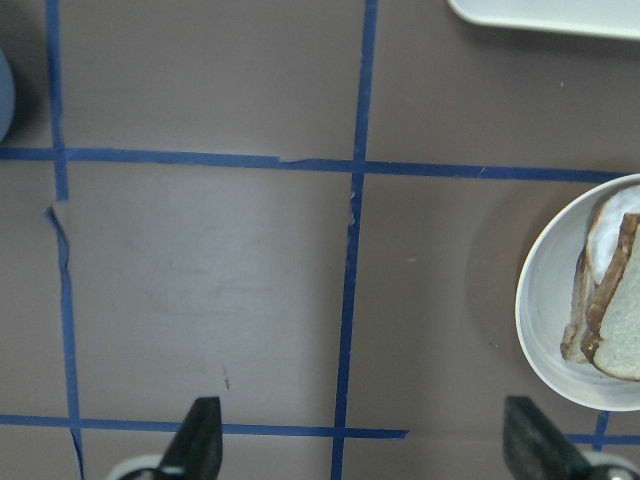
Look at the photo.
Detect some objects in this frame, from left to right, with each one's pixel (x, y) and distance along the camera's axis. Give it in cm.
1. blue round object: [7, 87], 34.0 cm
2. white bowl: [544, 288], 39.3 cm
3. bread slice: [574, 334], 38.5 cm
4. bread slice: [602, 235], 36.1 cm
5. bread slice: [611, 344], 38.5 cm

